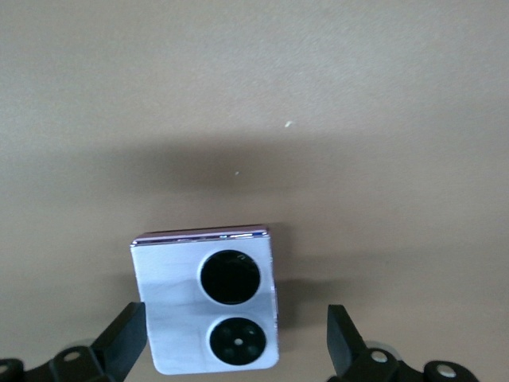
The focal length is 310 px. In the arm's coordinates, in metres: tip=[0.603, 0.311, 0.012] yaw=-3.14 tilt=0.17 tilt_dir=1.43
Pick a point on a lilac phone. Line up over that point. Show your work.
Lilac phone: at (205, 307)
Spot straight below the gripper: (237, 311)
Gap right in the picture ≈ -0.017 m
Gap up in the picture ≈ 0.002 m
Picture right, in the arm's axes = (cos(yaw), sin(yaw)) = (cos(-3.14), sin(-3.14)) = (-1.000, -0.002)
Picture up, in the arm's axes = (-sin(yaw), cos(yaw)) = (0.002, -1.000)
Move = gap right · picture right + gap up · picture up = -0.017 · (-1.000, -0.002) + 0.002 · (0.002, -1.000) = (0.017, -0.002) m
Goal = tip + move = (0.603, 0.311) + (0.017, -0.002) = (0.620, 0.309) m
Length of the move = √(0.017² + (-0.002)²) = 0.017 m
Lined up to begin with (within 0.02 m)? 0.017 < 0.02, so yes
